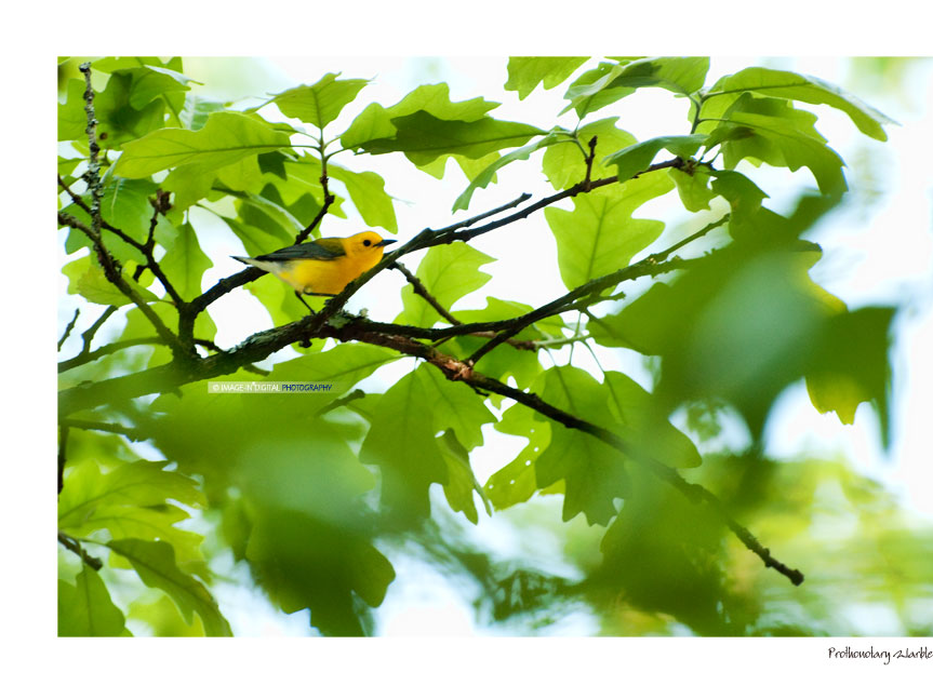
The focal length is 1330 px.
For my lab report, what is the width of the prothonotary warbler (metres)? Roughly is fine.
0.04

How far does the camera sit from the sunlit leaf seen at (200, 146) (metres)? Roughly is fine.
1.00

Longest side of the prothonotary warbler — how long (metres)? Roughly is fine.
0.13

